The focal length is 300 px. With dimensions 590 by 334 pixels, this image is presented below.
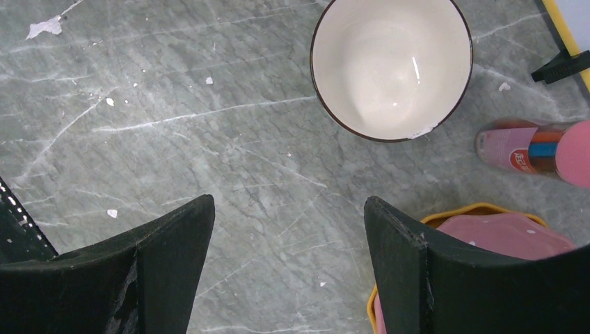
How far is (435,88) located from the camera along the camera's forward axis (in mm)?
228

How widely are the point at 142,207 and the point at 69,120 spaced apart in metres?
0.105

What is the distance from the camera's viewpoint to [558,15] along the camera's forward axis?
23.8cm

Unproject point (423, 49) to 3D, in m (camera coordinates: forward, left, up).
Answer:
(0.238, -0.098, 0.092)

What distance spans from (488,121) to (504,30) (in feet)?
0.263

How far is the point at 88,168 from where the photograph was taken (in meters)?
0.287

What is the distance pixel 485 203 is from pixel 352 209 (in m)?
0.117

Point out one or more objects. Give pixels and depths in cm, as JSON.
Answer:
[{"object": "white bowl", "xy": [389, 65], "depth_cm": 26.2}, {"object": "bottle", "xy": [515, 147], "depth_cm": 22.4}]

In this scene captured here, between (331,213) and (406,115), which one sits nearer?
(406,115)

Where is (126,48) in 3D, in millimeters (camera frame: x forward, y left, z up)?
(270, 156, 106)

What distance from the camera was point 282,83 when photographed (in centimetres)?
27.3

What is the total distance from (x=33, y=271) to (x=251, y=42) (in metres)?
0.253

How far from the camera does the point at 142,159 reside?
0.285 meters

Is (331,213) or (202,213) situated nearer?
(202,213)

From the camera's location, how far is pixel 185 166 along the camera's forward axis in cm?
28.6

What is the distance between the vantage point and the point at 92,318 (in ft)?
0.211

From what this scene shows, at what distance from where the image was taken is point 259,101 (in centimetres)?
27.6

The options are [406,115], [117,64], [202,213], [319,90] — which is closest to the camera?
[202,213]
